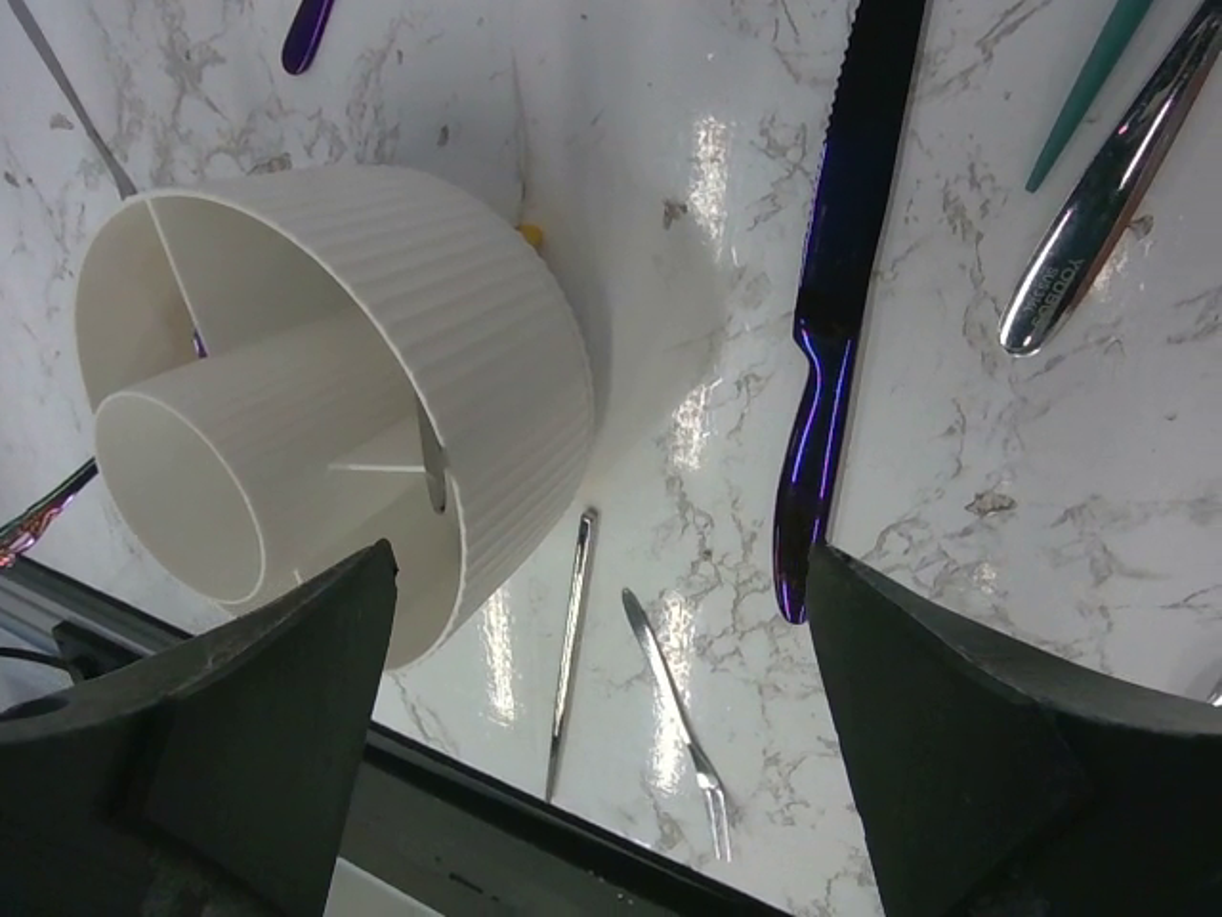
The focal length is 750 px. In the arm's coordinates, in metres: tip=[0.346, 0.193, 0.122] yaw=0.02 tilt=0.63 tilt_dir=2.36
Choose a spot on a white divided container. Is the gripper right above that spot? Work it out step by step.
White divided container: at (358, 297)
Spot straight below the gripper: (754, 395)
Error right in the image ≈ -0.063 m
Error up in the image ≈ 0.045 m
Image right, in the arm's axes = (cos(yaw), sin(yaw)) = (cos(0.02), sin(0.02)) = (1.000, 0.020)
Image up, in the arm's axes = (-sin(yaw), cos(yaw)) = (-0.020, 1.000)
Move = error right × image right + error up × image up = -0.063 × (1.000, 0.020) + 0.045 × (-0.020, 1.000) = (-0.064, 0.044) m
New position = tip + move = (0.346, 0.193) + (-0.064, 0.044) = (0.282, 0.237) m
Length of the move = √((-0.064)² + 0.044²) = 0.078 m
Lined up (within 0.02 m)? 0.078 ≥ 0.02, so no
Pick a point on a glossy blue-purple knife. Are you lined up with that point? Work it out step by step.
Glossy blue-purple knife: at (884, 39)
Spot straight below the gripper: (754, 395)
Error right in the image ≈ 0.027 m
Error up in the image ≈ 0.098 m
Image right, in the arm's axes = (cos(yaw), sin(yaw)) = (cos(0.02), sin(0.02)) = (1.000, 0.020)
Image up, in the arm's axes = (-sin(yaw), cos(yaw)) = (-0.020, 1.000)
Move = error right × image right + error up × image up = 0.027 × (1.000, 0.020) + 0.098 × (-0.020, 1.000) = (0.025, 0.099) m
New position = tip + move = (0.346, 0.193) + (0.025, 0.099) = (0.371, 0.292) m
Length of the move = √(0.025² + 0.099²) = 0.102 m
Lined up (within 0.02 m)? 0.102 ≥ 0.02, so no
